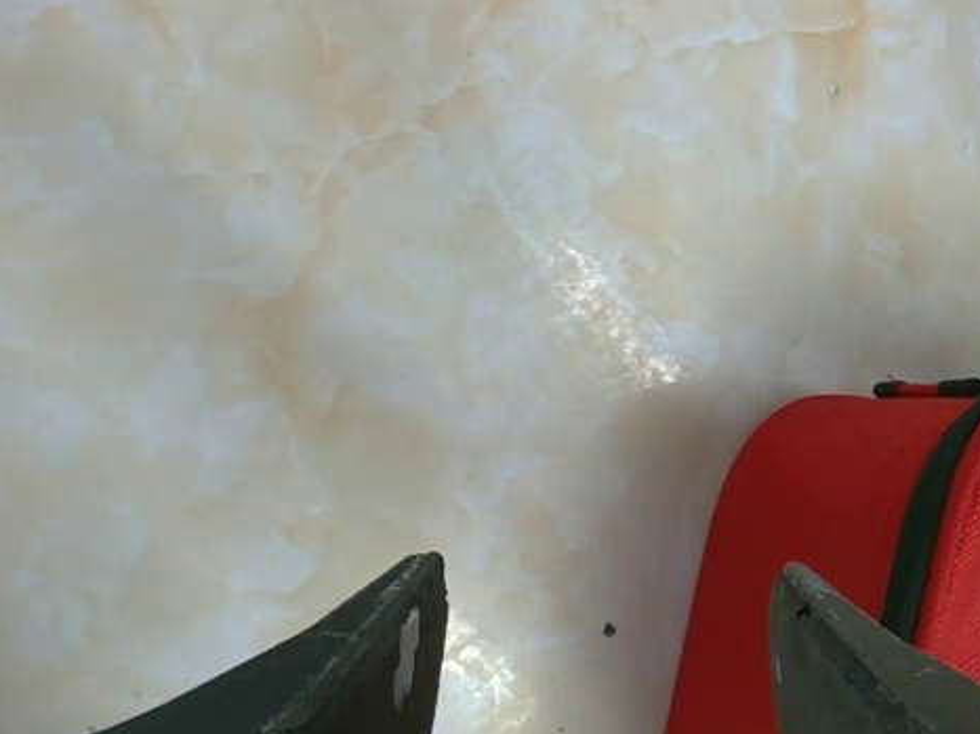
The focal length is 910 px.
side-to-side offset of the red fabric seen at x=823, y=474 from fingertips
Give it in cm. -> right by 5.7 centimetres
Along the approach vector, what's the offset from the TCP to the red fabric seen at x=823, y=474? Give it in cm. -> 6.8 centimetres
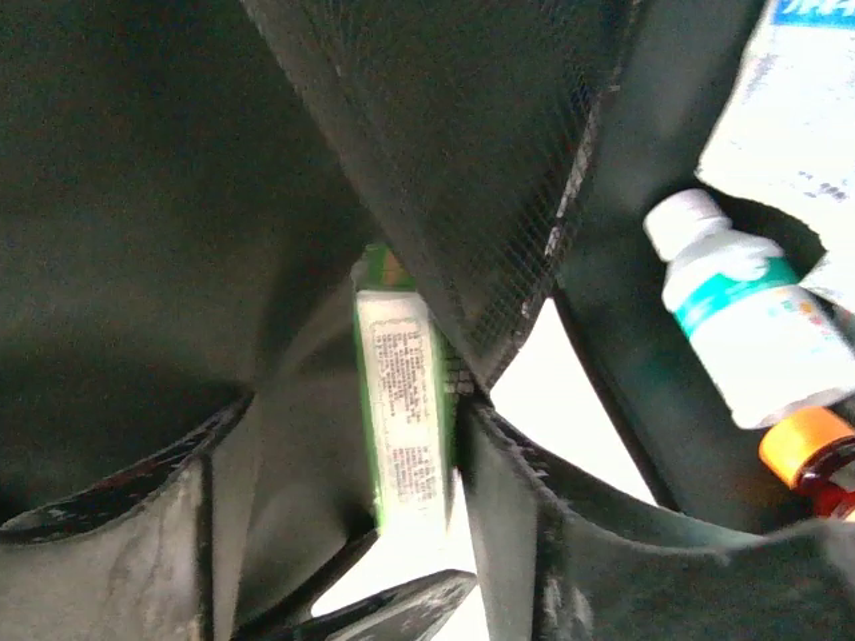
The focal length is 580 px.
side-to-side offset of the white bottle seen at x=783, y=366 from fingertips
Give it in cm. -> right by 15.1 centimetres
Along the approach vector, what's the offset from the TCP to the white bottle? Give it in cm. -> 3.9 centimetres
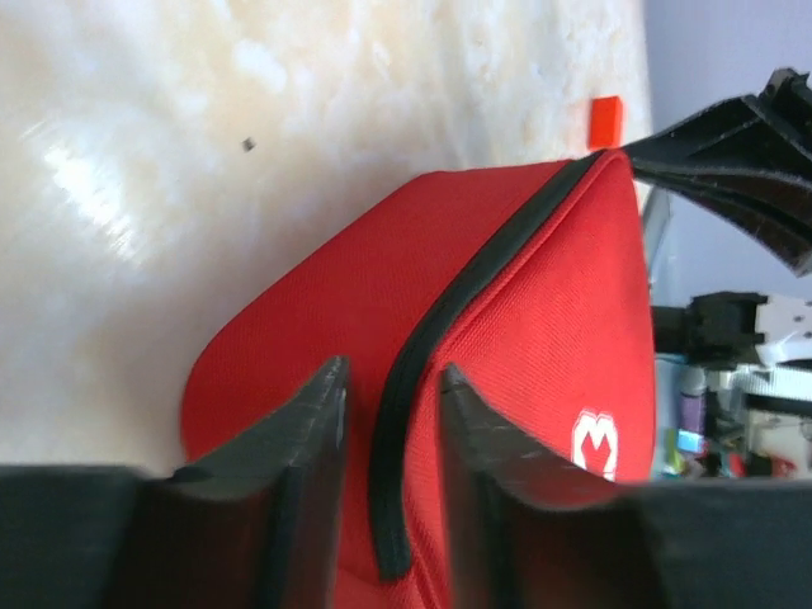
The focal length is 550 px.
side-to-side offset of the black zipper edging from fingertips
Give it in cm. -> right by 3.3 centimetres
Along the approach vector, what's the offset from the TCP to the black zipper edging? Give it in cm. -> 4.7 centimetres
